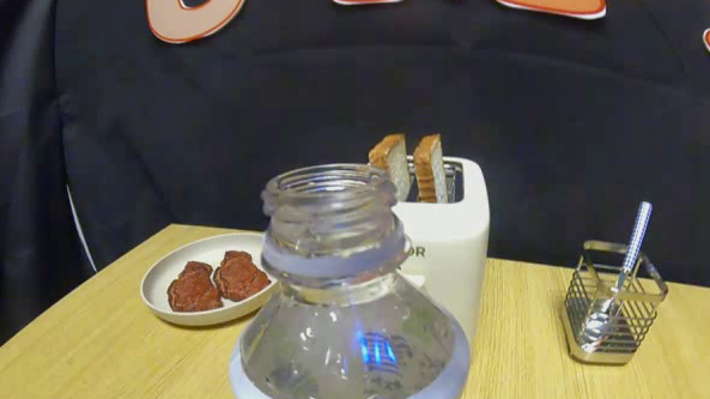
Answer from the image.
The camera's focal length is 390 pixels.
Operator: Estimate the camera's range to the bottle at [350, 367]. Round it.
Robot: Approximately 7 centimeters.
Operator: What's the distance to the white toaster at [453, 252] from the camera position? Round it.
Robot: Approximately 24 centimeters.
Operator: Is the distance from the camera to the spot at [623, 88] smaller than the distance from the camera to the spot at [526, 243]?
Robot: Yes.
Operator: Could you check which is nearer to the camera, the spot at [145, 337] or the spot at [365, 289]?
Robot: The spot at [365, 289].
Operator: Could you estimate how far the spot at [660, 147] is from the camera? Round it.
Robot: Approximately 37 centimeters.
